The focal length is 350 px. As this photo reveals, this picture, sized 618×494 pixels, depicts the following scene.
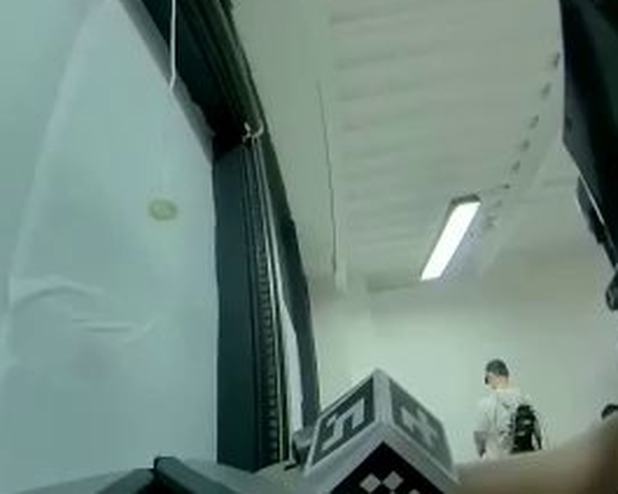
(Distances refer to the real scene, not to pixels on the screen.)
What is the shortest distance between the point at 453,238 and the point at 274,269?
7.818ft

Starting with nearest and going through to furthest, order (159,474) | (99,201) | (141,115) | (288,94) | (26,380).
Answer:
(159,474), (26,380), (99,201), (141,115), (288,94)

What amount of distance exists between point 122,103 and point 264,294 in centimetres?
33.0

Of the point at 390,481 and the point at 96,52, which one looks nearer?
the point at 390,481

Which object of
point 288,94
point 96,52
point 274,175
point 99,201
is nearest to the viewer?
point 99,201

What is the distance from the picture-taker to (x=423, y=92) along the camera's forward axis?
6.437ft

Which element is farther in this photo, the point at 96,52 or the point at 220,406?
the point at 220,406

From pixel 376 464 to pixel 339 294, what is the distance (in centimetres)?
279.9

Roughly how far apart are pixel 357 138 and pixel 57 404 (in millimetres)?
2111

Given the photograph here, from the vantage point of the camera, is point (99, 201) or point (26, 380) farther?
point (99, 201)

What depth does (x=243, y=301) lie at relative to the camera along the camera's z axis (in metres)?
0.52

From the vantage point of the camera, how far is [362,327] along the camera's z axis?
2874 mm

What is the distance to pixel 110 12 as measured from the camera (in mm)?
325

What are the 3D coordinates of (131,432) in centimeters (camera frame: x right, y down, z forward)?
(-12.7, 14.5, 22.4)

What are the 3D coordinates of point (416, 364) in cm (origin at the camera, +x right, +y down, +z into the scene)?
(88.2, 89.1, 286.8)

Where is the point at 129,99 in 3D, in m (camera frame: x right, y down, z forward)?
(-0.176, -0.166, 0.334)

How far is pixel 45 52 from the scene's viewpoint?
0.646 ft

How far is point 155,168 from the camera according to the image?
0.37m

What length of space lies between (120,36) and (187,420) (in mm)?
446

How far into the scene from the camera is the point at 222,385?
45.6 centimetres

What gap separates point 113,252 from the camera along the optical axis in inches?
9.71

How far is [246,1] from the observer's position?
1.26 metres

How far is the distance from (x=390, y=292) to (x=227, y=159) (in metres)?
2.67
